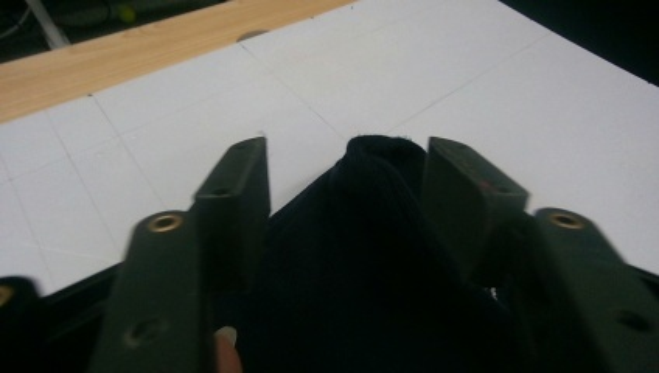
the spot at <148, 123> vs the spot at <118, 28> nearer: spot at <148, 123>
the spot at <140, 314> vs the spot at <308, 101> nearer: spot at <140, 314>
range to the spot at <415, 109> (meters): 0.263
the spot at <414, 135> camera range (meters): 0.247
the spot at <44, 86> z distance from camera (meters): 0.265
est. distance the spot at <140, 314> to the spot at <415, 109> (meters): 0.246
